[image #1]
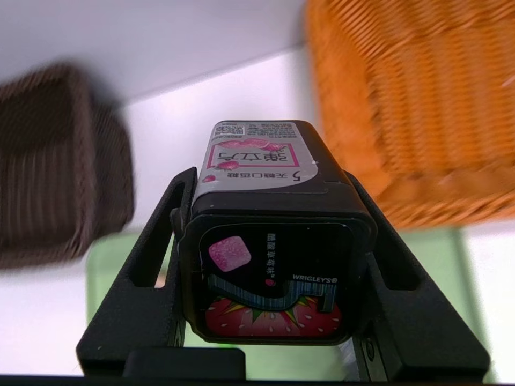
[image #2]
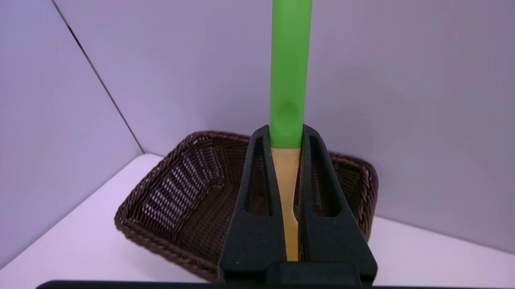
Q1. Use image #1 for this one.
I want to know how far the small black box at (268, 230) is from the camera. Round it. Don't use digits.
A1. three inches

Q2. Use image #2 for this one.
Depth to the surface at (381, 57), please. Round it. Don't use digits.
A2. ten inches

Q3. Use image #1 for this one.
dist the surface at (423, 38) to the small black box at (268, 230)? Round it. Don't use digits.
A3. twelve inches

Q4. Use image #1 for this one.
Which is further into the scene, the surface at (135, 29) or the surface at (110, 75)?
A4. the surface at (110, 75)

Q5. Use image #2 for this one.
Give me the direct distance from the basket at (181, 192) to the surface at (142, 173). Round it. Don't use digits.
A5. eight inches

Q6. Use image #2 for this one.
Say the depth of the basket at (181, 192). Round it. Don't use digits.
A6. sixteen inches

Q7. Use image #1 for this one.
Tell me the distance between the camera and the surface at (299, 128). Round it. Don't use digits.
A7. six inches

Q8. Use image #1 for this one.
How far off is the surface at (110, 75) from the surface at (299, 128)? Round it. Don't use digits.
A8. twelve inches

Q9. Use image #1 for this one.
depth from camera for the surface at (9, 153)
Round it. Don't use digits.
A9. eighteen inches

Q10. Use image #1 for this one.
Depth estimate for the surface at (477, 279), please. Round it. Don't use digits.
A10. eleven inches

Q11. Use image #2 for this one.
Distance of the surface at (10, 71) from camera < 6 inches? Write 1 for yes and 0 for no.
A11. 0

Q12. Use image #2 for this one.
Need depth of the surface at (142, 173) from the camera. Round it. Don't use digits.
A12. twenty-two inches

